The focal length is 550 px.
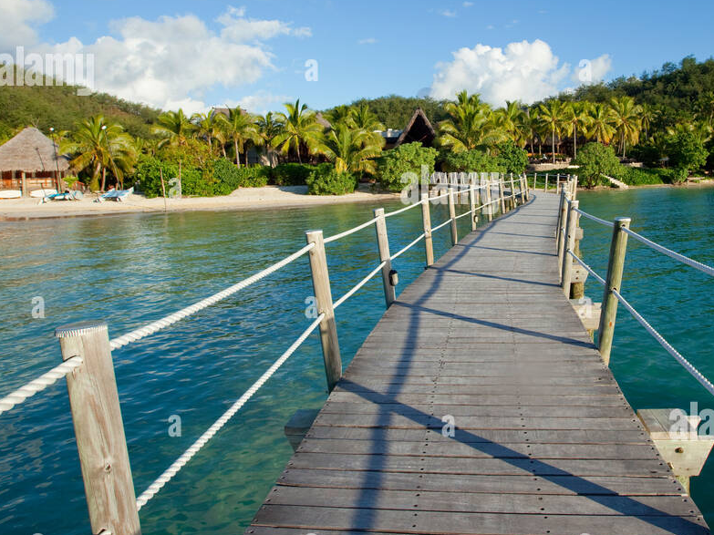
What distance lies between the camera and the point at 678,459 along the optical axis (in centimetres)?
326

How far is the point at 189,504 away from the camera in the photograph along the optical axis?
5792mm

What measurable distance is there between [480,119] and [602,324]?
38903mm

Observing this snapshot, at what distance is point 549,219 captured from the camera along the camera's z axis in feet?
50.3

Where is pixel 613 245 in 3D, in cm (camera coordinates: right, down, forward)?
(247, -21, 492)

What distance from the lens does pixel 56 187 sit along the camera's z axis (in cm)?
4830

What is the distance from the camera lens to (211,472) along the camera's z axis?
6.29 m

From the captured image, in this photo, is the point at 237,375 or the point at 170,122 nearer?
the point at 237,375

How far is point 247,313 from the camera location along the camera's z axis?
12.5m

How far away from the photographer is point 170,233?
27.0 meters

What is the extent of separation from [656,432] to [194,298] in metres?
11.6

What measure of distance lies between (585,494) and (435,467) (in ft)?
2.67

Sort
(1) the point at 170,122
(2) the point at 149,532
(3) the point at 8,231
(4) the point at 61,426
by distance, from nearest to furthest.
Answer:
(2) the point at 149,532
(4) the point at 61,426
(3) the point at 8,231
(1) the point at 170,122

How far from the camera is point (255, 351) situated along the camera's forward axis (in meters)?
9.87

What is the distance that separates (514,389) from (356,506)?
5.49ft

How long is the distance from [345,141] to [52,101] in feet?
209

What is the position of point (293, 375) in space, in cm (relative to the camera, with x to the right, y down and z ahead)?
(-92, 165, 883)

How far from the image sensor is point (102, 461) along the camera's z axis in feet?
6.51

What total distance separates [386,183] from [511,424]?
40.0m

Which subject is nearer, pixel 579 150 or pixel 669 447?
pixel 669 447

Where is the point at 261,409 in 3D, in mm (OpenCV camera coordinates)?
(-1211, 1875, 7744)

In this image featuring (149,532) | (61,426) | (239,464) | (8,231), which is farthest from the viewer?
(8,231)

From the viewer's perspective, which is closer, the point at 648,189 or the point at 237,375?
the point at 237,375
